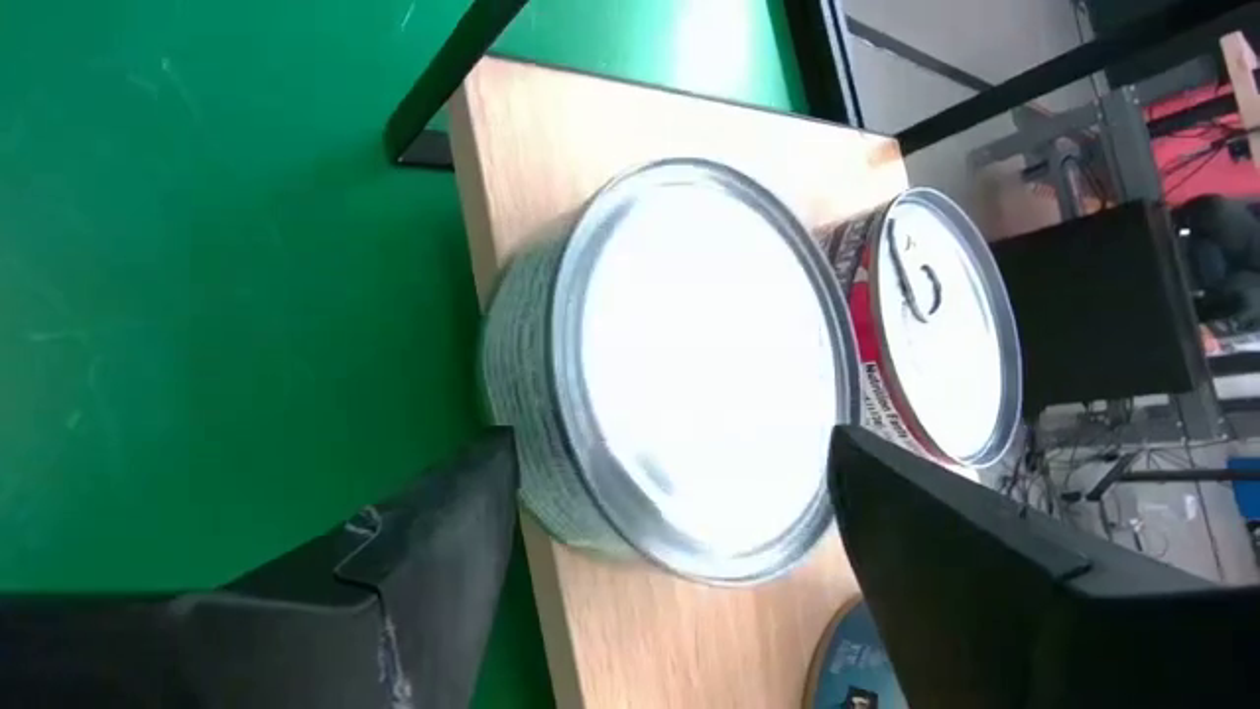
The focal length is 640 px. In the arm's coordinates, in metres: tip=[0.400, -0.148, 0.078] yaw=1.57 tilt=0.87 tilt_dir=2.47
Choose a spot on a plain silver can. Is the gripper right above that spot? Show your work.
Plain silver can: pixel (680, 375)
Where the gripper would land: (662, 461)
Offset right in the picture ≈ 0.004 m
Offset up in the picture ≈ 0.016 m
Picture right, in the arm's axes = (cos(yaw), sin(yaw)) = (cos(1.57), sin(1.57)) = (0.001, 1.000)
Picture up, in the arm's axes = (-sin(yaw), cos(yaw)) = (-1.000, 0.001)
Move = offset right · picture right + offset up · picture up = 0.004 · (0.001, 1.000) + 0.016 · (-1.000, 0.001) = (-0.016, 0.004) m
Goal = tip + move = (0.400, -0.148) + (-0.016, 0.004) = (0.384, -0.144) m
Length of the move = √((-0.016)² + 0.004²) = 0.016 m
Lined up (within 0.02 m)? 0.016 < 0.02, so yes
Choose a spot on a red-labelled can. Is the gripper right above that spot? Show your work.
Red-labelled can: pixel (936, 335)
Where the gripper would land: (662, 461)
Offset right in the picture ≈ 0.105 m
Offset up in the picture ≈ 0.043 m
Picture right, in the arm's axes = (cos(yaw), sin(yaw)) = (cos(1.57), sin(1.57)) = (0.001, 1.000)
Picture up, in the arm's axes = (-sin(yaw), cos(yaw)) = (-1.000, 0.001)
Move = offset right · picture right + offset up · picture up = 0.105 · (0.001, 1.000) + 0.043 · (-1.000, 0.001) = (-0.043, 0.105) m
Goal = tip + move = (0.400, -0.148) + (-0.043, 0.105) = (0.357, -0.043) m
Length of the move = √((-0.043)² + 0.105²) = 0.113 m
Lined up (within 0.02 m)? 0.113 ≥ 0.02, so no
